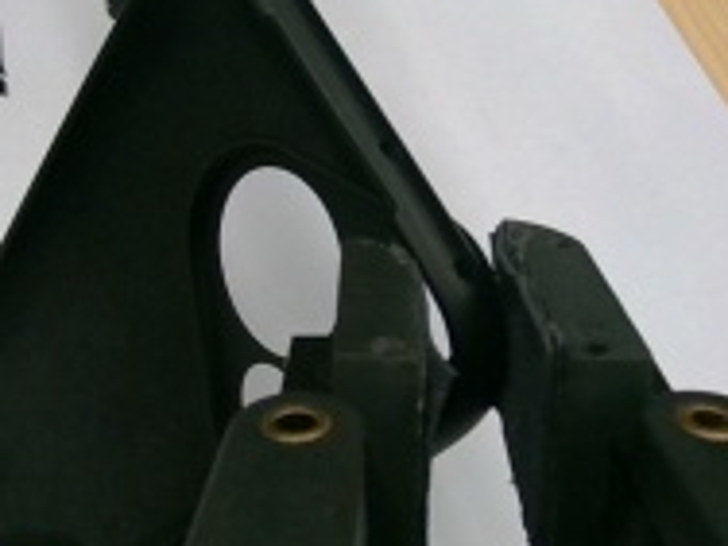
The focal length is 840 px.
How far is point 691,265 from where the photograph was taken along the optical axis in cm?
35.4

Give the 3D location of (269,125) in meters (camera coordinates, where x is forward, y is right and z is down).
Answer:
(0.096, -0.011, -0.017)

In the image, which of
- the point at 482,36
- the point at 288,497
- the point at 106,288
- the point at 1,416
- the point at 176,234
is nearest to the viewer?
the point at 288,497

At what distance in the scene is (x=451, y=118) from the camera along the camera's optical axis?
358 millimetres

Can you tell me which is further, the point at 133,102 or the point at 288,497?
the point at 133,102

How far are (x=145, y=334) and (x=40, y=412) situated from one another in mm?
51

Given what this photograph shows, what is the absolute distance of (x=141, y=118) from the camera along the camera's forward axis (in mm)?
113

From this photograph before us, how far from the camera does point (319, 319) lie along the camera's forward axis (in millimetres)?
294

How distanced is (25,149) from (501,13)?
8.94 inches

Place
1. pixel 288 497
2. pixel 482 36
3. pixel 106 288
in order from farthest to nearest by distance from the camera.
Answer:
pixel 482 36 → pixel 106 288 → pixel 288 497

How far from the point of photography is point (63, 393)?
0.163m

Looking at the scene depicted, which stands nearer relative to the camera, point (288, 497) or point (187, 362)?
point (288, 497)

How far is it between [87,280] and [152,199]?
3.2 cm

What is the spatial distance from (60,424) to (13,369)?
1.6 cm

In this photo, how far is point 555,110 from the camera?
0.377 m

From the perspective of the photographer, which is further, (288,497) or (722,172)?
(722,172)

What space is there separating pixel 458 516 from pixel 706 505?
222 mm

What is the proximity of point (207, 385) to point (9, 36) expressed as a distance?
0.805ft

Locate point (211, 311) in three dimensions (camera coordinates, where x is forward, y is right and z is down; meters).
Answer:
(0.120, -0.021, 0.005)

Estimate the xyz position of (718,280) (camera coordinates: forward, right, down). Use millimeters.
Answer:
(354, 151, 3)

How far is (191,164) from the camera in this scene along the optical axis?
108mm

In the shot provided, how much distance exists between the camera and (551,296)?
8.5 centimetres

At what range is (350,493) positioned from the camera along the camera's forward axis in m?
0.063
